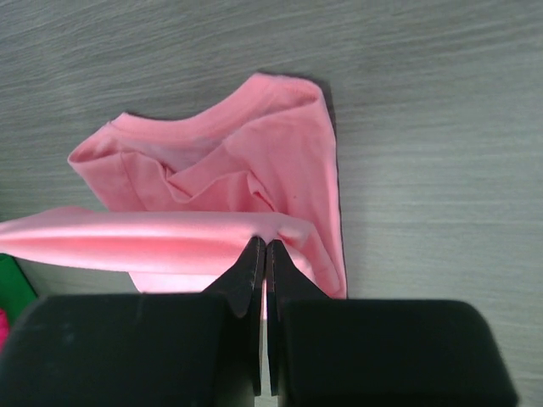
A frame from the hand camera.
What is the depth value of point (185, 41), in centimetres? approx. 23.9 cm
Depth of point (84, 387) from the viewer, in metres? approx. 0.029 m
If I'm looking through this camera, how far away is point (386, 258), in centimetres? approx. 25.6 cm
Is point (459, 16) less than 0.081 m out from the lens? no
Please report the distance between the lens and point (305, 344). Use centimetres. approx. 3.2 cm
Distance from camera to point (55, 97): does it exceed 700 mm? no
